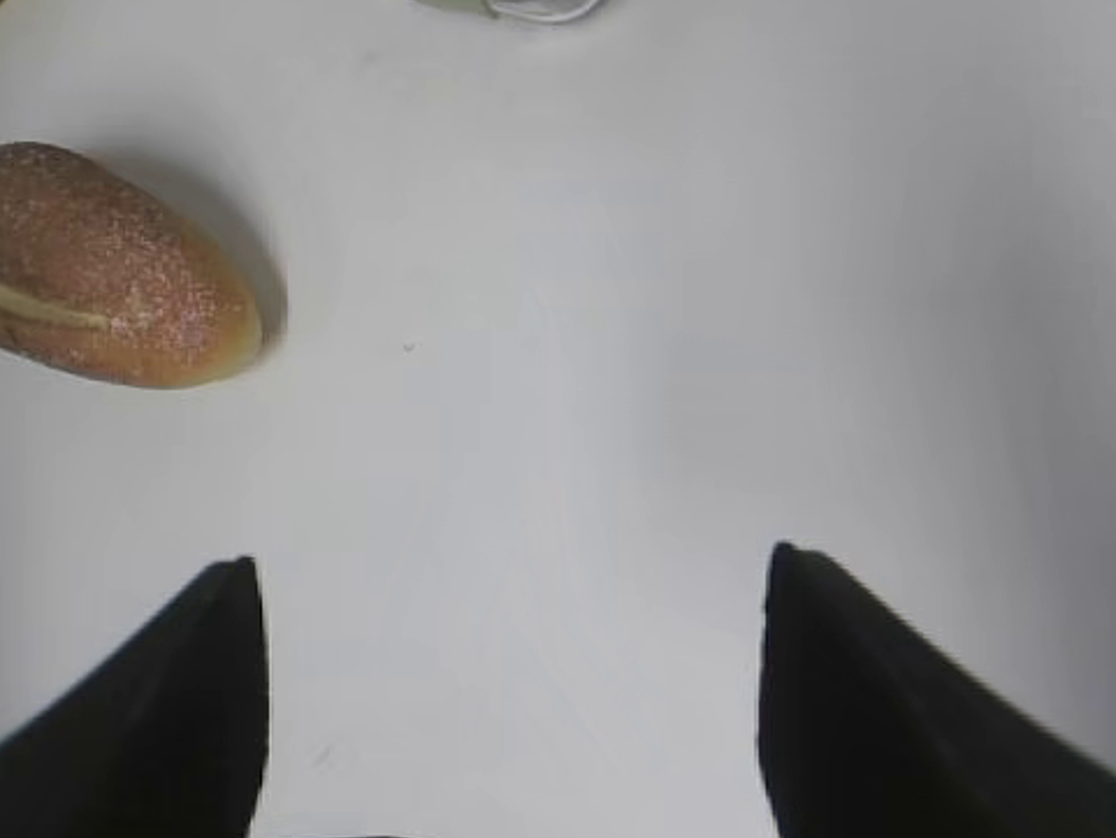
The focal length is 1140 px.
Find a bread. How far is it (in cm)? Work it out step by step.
Location: (68, 268)
Edge pixels: (65, 369), (134, 186)
Apparent size = √((134 - 65)² + (369 - 186)²) = 196 px
True size ≈ 5.6 cm
Depth = focal length × true size / apparent size = 1140 × 5.6 / 196 = 32.6 cm
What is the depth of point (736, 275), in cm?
32.0
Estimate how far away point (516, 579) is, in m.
0.326
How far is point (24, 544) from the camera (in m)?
0.381
